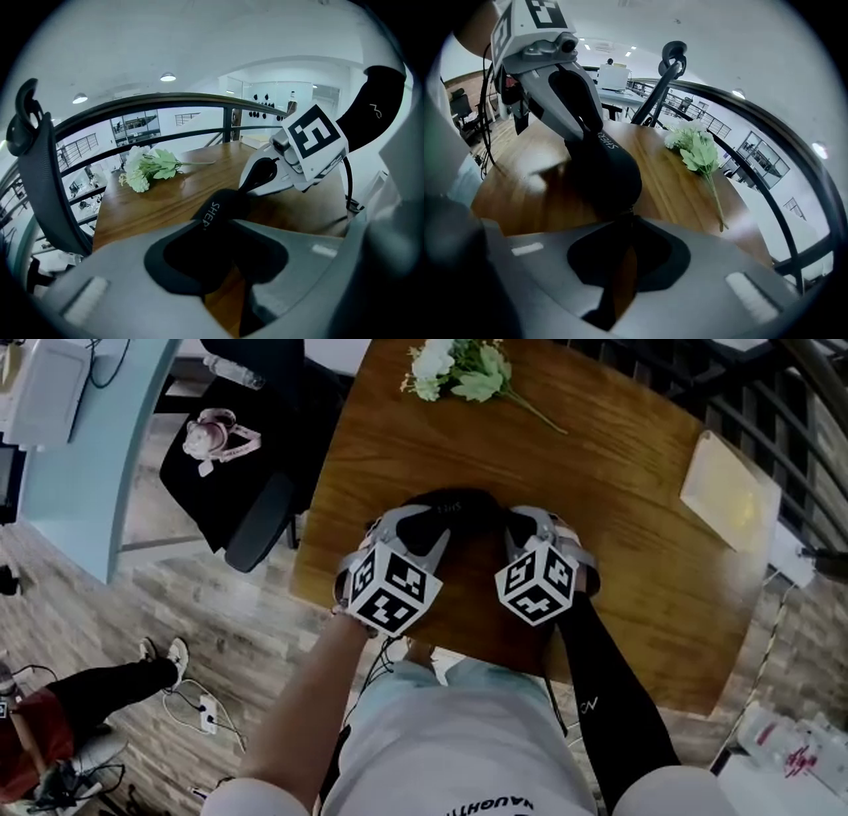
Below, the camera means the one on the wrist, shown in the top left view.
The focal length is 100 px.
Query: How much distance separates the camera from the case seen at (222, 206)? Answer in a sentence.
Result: The case seen at (222, 206) sits 0.12 m from the camera.
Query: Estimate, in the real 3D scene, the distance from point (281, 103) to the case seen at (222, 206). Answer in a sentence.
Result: Between point (281, 103) and the case seen at (222, 206), the distance is 4.34 m.
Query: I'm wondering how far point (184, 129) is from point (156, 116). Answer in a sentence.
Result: The distance from point (156, 116) to point (184, 129) is 3.77 m.
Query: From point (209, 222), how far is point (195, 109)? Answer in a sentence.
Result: distance from point (209, 222) to point (195, 109) is roughly 4.75 m
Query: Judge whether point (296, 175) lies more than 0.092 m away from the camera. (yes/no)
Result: yes
